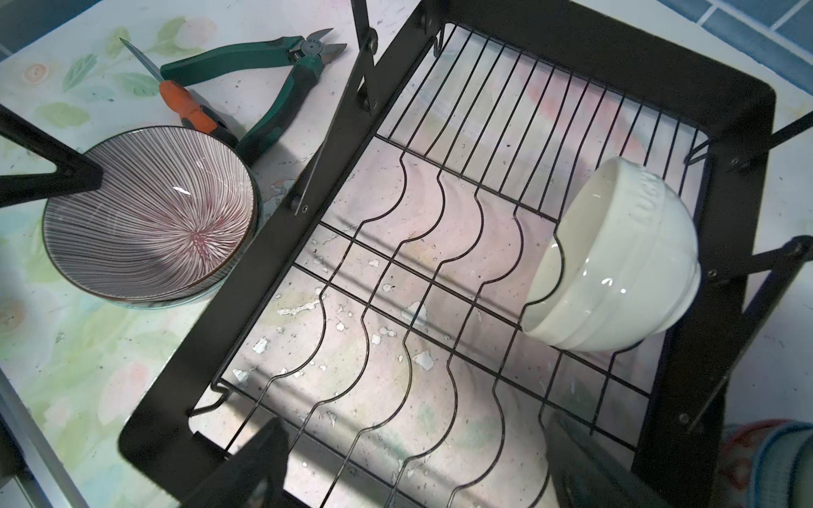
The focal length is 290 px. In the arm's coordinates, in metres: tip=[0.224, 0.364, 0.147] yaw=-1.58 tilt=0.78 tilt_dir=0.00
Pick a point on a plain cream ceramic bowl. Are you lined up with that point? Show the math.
Plain cream ceramic bowl: pixel (628, 235)
Where the gripper would land if lowered straight down: (411, 392)
Offset right in the picture ≈ 0.099 m
Offset up in the picture ≈ 0.071 m
Picture right, in the arm's axes = (cos(yaw), sin(yaw)) = (cos(-1.58), sin(-1.58)) = (-0.009, -1.000)
Picture up, in the arm's axes = (-sin(yaw), cos(yaw)) = (1.000, -0.009)
Move = offset right · picture right + offset up · picture up = 0.099 · (-0.009, -1.000) + 0.071 · (1.000, -0.009) = (0.070, -0.100) m
Goal = tip + move = (0.224, 0.364) + (0.070, -0.100) = (0.294, 0.264) m
Distance to move = √(0.070² + (-0.100)²) = 0.122 m
Lined up (within 0.02 m)? 0.122 ≥ 0.02, so no
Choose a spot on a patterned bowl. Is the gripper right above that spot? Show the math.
Patterned bowl: pixel (148, 238)
Where the gripper would land if lowered straight down: (411, 392)
Offset right in the picture ≈ -0.195 m
Offset up in the picture ≈ 0.103 m
Picture right, in the arm's axes = (cos(yaw), sin(yaw)) = (cos(-1.58), sin(-1.58)) = (-0.009, -1.000)
Picture up, in the arm's axes = (-sin(yaw), cos(yaw)) = (1.000, -0.009)
Move = offset right · picture right + offset up · picture up = -0.195 · (-0.009, -1.000) + 0.103 · (1.000, -0.009) = (0.105, 0.194) m
Goal = tip + move = (0.224, 0.364) + (0.105, 0.194) = (0.329, 0.558) m
Distance to move = √(0.105² + 0.194²) = 0.221 m
Lined up (within 0.02 m)? 0.221 ≥ 0.02, so no
